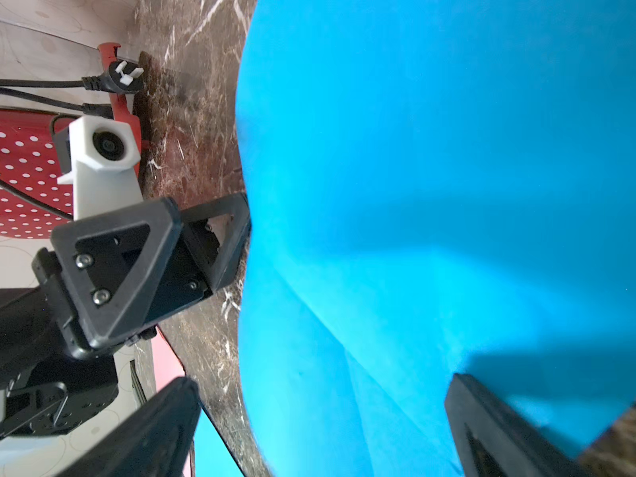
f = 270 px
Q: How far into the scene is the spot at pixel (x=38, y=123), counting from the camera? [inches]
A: 12.0
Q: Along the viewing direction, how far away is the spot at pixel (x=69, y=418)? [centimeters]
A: 21.4
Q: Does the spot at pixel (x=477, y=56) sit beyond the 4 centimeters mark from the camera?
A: Yes
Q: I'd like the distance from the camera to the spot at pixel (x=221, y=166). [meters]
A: 0.224
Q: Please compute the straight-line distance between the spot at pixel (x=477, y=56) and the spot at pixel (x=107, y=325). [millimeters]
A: 168
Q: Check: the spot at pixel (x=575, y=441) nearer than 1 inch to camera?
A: No
